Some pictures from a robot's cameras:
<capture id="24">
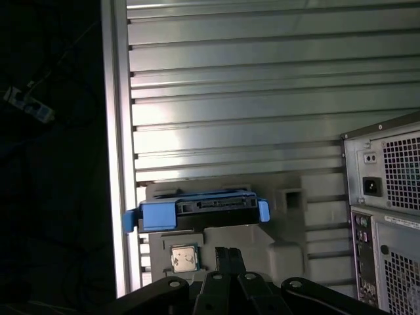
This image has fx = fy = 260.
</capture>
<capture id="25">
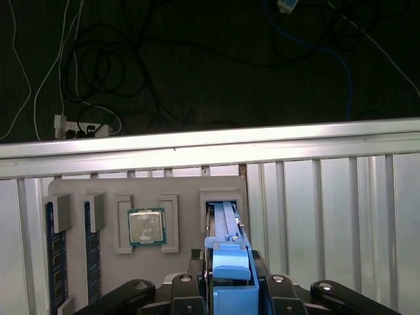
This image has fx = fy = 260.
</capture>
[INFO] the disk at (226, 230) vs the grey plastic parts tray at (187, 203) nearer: the disk
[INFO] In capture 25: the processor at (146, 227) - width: 1.4 in
